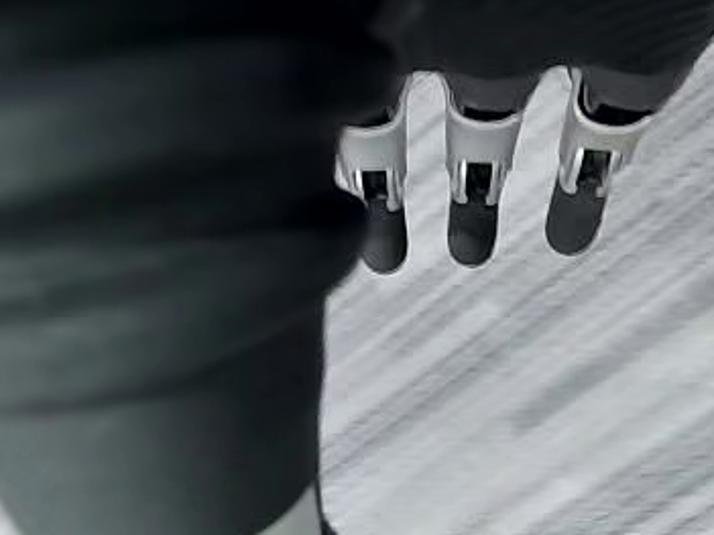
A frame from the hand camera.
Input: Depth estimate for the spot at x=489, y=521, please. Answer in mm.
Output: The camera is 580 millimetres from the spot at x=489, y=521.
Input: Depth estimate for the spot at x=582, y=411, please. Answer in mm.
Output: The camera is 560 millimetres from the spot at x=582, y=411.
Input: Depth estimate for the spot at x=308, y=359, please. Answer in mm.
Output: The camera is 64 millimetres from the spot at x=308, y=359.
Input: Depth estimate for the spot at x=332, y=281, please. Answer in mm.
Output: The camera is 63 millimetres from the spot at x=332, y=281.
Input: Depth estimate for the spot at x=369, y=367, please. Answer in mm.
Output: The camera is 659 millimetres from the spot at x=369, y=367.
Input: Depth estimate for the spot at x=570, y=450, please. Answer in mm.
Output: The camera is 559 millimetres from the spot at x=570, y=450.
